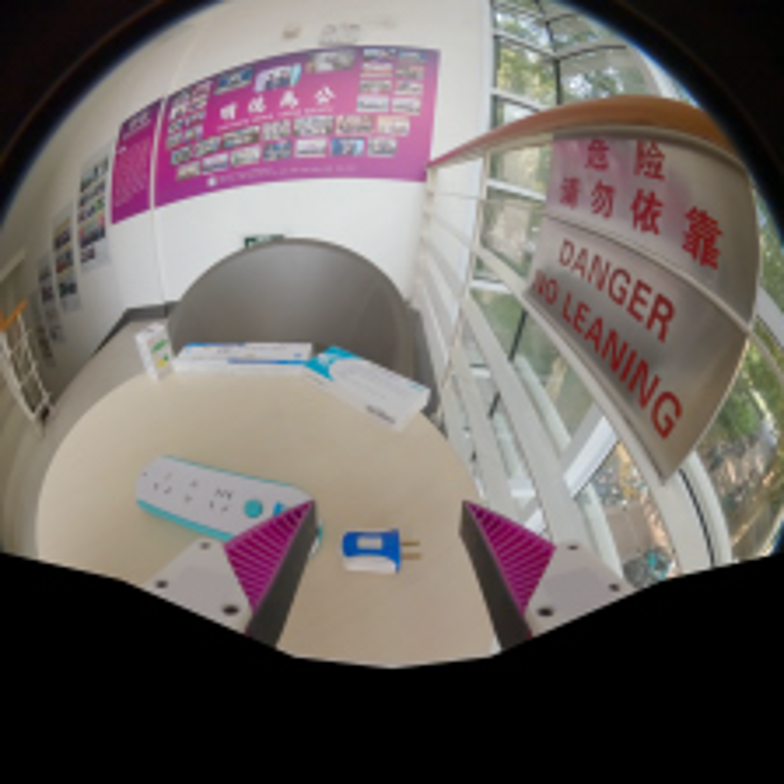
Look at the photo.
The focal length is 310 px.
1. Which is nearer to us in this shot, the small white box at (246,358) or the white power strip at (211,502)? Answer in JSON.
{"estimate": "white power strip"}
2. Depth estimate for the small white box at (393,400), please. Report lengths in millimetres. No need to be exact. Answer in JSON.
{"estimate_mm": 355}
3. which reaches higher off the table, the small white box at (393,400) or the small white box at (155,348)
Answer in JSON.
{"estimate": "small white box at (155,348)"}
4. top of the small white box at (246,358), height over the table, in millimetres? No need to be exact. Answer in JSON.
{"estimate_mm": 21}
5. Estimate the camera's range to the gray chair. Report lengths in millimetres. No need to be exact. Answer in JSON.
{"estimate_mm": 964}
